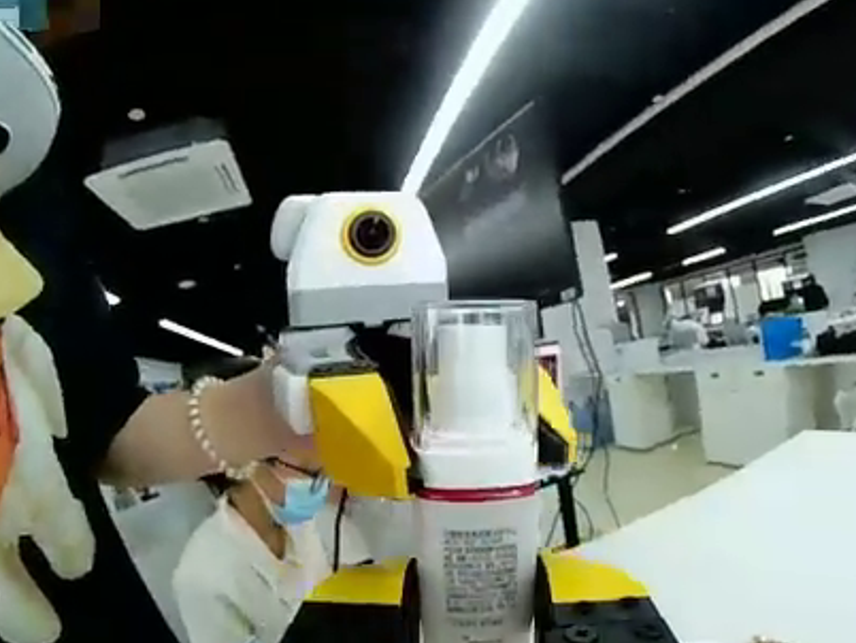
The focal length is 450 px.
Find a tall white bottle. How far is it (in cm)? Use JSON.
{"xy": [475, 390], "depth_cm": 9.4}
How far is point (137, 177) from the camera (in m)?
1.96
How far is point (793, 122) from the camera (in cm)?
285.8
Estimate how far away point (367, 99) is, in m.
2.33
